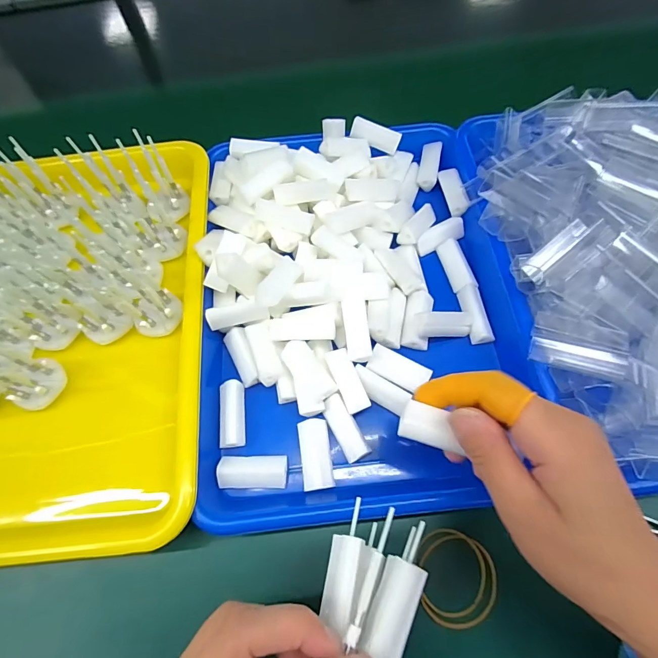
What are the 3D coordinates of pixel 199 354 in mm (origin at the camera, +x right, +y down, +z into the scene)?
(-92, 18, 286)

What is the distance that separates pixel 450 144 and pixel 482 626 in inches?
15.01

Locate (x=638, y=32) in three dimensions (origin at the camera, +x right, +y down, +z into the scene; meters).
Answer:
(1.138, -1.090, 1.480)

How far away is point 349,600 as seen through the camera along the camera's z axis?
0.190 meters

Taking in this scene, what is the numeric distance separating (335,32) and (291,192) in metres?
2.061

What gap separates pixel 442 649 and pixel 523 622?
0.169 feet

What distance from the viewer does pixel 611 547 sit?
0.168m

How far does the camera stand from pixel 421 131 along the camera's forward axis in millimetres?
382

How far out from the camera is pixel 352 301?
0.296 m

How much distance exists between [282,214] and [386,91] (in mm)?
2033

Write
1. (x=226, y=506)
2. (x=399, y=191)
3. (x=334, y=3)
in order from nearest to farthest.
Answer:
(x=226, y=506) < (x=399, y=191) < (x=334, y=3)

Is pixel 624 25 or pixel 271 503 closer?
pixel 271 503

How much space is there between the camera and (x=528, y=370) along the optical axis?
282 mm

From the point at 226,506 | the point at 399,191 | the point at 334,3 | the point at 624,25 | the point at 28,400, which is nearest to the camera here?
the point at 226,506

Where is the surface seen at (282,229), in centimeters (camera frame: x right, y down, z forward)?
(-3.8, -8.1, 32.8)

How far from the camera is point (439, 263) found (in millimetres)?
347

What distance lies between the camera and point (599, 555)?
16.8 centimetres

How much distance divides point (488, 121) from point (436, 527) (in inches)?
13.67

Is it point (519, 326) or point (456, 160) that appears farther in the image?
point (456, 160)

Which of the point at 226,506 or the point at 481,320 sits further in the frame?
the point at 481,320

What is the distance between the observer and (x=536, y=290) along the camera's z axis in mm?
293

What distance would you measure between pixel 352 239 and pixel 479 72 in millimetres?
2033

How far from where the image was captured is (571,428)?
181 mm
